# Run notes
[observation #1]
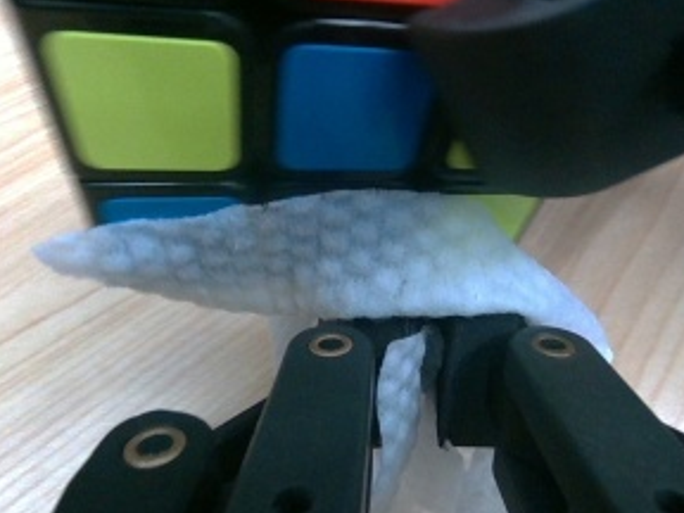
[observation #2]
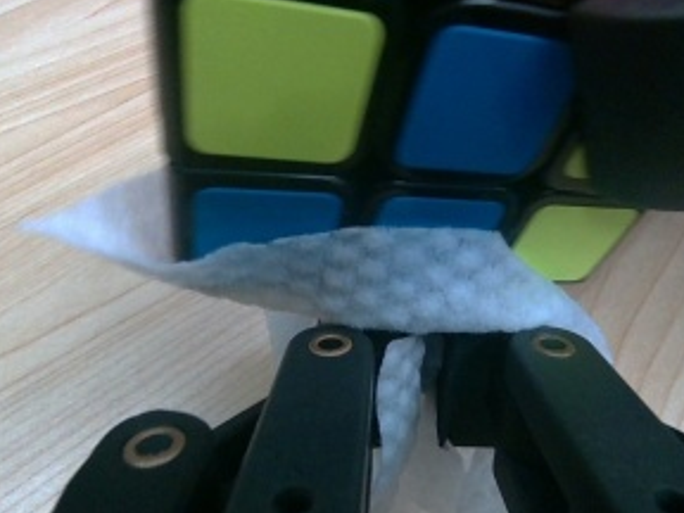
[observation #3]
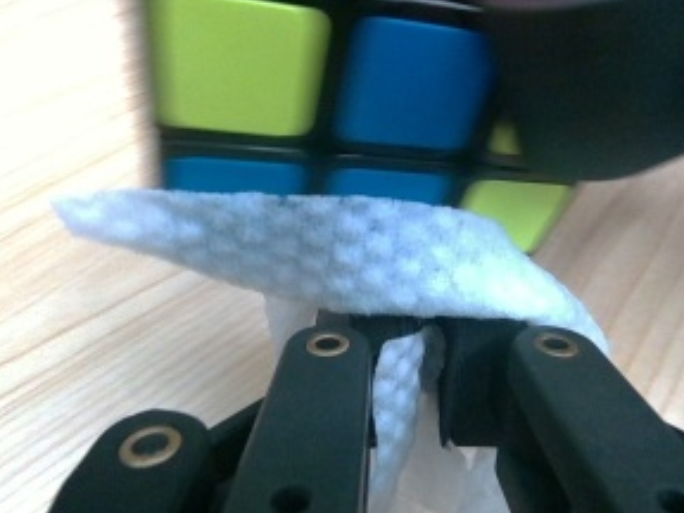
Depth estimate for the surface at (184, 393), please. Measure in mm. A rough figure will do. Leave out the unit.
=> 128
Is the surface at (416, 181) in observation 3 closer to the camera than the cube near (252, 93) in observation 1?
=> No.
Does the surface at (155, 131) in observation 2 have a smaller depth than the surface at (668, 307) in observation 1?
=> No.
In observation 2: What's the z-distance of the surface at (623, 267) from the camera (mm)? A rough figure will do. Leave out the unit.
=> 155
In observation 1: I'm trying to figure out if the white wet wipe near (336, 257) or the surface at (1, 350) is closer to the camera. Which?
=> white wet wipe near (336, 257)
